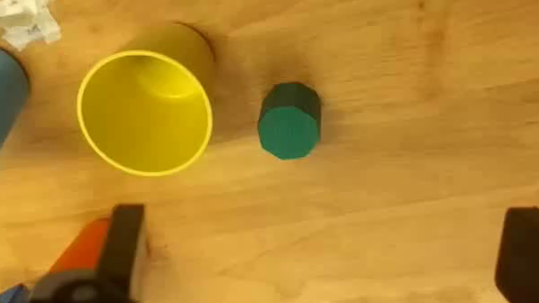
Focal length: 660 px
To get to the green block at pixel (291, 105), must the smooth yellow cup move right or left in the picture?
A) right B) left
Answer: A) right
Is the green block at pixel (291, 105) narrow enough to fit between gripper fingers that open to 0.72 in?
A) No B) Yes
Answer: A) No
